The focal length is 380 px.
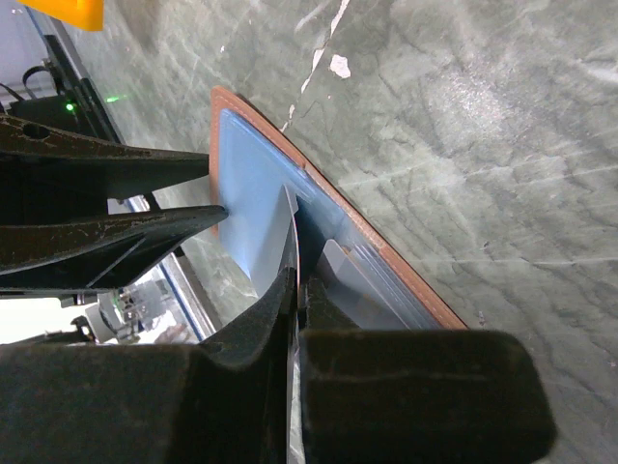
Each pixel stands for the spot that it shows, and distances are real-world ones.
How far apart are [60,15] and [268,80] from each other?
0.133 metres

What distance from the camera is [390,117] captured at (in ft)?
0.352

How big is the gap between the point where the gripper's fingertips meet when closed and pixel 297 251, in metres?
0.010

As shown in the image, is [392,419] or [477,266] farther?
[477,266]

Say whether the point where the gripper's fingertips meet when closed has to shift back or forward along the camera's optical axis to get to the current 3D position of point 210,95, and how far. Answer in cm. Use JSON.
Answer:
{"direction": "forward", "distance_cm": 3.3}

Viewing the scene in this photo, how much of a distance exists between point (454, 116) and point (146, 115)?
249 millimetres

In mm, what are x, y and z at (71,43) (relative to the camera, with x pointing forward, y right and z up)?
(388, -253, 192)

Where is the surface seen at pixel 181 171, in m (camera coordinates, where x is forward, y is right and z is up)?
(0.200, -0.071, 0.030)

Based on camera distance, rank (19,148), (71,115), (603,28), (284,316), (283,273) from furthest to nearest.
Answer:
1. (71,115)
2. (19,148)
3. (283,273)
4. (284,316)
5. (603,28)

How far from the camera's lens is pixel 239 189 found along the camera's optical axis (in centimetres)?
18.6

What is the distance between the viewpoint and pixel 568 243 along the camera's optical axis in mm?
83

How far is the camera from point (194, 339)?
413 millimetres

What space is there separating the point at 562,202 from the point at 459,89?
3.4cm

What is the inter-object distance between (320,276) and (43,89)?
1.558 feet

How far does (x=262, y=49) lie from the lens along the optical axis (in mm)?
142

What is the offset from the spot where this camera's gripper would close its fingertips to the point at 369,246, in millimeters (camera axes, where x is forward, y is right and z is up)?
(-19, 21, 11)

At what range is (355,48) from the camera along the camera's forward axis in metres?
0.108

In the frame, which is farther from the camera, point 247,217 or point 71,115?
point 71,115

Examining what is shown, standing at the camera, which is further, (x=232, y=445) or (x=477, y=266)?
(x=477, y=266)

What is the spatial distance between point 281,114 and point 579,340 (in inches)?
4.68

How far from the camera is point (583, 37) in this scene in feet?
0.222

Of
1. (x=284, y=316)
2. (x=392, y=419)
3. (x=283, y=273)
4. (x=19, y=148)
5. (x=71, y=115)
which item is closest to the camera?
(x=392, y=419)

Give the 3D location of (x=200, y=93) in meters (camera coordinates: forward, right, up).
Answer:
(0.195, -0.060, 0.070)

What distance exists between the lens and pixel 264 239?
18.5 centimetres

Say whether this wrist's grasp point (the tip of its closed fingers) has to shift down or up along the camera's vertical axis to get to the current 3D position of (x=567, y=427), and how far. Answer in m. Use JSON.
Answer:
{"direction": "down", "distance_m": 0.036}

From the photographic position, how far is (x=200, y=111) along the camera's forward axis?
0.663 feet
